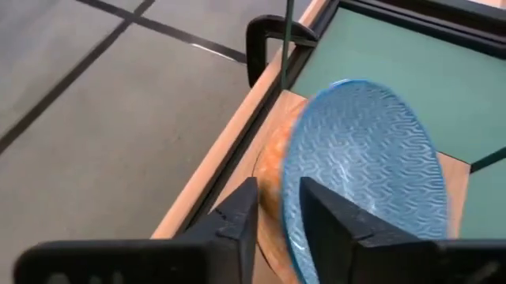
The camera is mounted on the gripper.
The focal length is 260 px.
(1) What's the along-axis gap between the gripper tips and the light blue bowl @ (360, 147)?
1. 6.2 centimetres
2. 8.7 centimetres
Solution: 1. 6.2 centimetres
(2) Compute the lateral displacement of the light blue bowl @ (360, 147) from the center of the fingertips.
1. 6.0 centimetres to the left
2. 6.0 centimetres to the right
Solution: 2. 6.0 centimetres to the right
